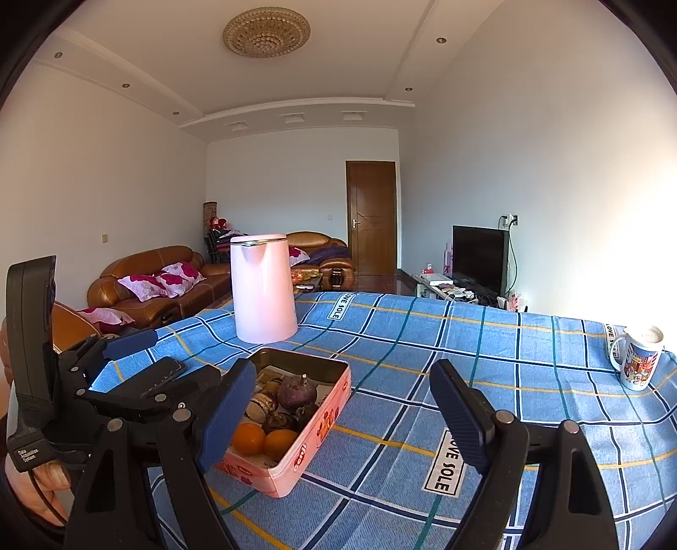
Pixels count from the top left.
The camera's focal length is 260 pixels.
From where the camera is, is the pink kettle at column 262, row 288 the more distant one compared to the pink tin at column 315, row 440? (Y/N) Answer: Y
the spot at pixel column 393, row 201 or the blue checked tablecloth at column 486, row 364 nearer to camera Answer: the blue checked tablecloth at column 486, row 364
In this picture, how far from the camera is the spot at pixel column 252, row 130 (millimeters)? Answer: 3748mm
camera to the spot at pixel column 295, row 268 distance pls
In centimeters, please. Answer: 341.5cm
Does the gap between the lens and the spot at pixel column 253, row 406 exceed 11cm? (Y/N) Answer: Y
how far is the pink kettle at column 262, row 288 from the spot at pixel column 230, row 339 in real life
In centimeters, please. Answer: 14.4cm
